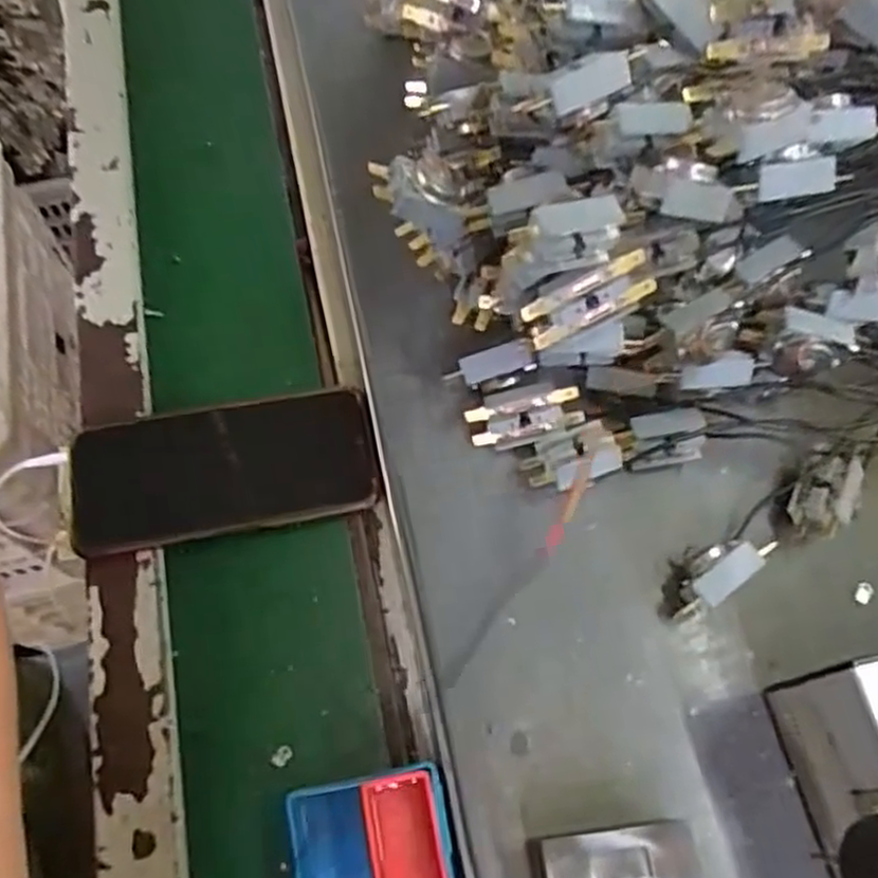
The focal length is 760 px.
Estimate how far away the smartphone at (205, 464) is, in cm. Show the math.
Opposite edges: (71, 497), (371, 444)
Real size across the view ≈ 17.1 cm
Size in pixels = √((371 - 71)² + (497 - 444)²) = 305 px
Depth = focal length · real size / size in pixels = 760 · 17.1 / 305 = 42.6 cm
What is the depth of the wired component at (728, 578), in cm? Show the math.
Opposite edges: (679, 594), (778, 543)
Real size across the view ≈ 5.6 cm
Size in pixels = √((778 - 679)² + (594 - 543)²) = 111 px
Depth = focal length · real size / size in pixels = 760 · 5.6 / 111 = 38.3 cm
